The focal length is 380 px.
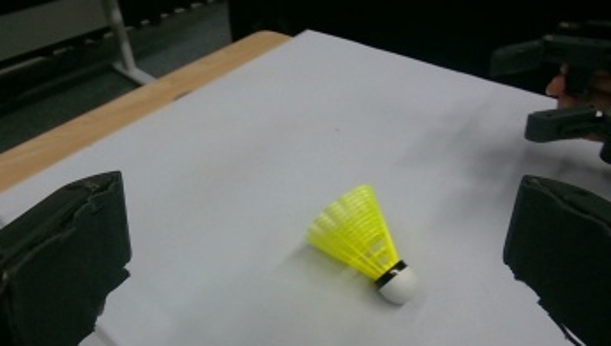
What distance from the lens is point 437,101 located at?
1.563 feet

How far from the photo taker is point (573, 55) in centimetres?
32.1

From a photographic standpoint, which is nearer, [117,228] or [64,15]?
[117,228]

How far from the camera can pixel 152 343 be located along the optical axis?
246mm

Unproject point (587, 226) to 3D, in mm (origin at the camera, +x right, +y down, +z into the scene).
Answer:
(51, 10, 73)

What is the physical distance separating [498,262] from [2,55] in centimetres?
181.4

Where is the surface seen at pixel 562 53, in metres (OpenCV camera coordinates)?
(0.209, -0.097, 0.325)

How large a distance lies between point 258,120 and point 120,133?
15.5 cm

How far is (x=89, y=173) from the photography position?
366mm

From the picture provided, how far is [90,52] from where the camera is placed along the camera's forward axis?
192.7 cm

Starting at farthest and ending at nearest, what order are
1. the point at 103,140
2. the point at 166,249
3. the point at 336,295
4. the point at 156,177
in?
the point at 103,140 → the point at 156,177 → the point at 166,249 → the point at 336,295

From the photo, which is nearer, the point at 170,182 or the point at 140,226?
the point at 140,226

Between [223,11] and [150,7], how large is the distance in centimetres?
44.1

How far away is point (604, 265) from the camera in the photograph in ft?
0.230

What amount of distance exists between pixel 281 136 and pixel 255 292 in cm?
19.1

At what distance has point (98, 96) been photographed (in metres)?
1.614

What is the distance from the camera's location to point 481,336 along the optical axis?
260 millimetres

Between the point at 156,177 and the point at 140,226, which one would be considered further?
the point at 156,177

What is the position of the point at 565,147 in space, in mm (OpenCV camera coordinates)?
(268, -26, 411)

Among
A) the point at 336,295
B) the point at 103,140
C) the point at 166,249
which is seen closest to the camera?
the point at 336,295

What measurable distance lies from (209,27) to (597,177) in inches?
86.06

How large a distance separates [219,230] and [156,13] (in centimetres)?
227.0

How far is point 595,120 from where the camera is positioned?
274mm
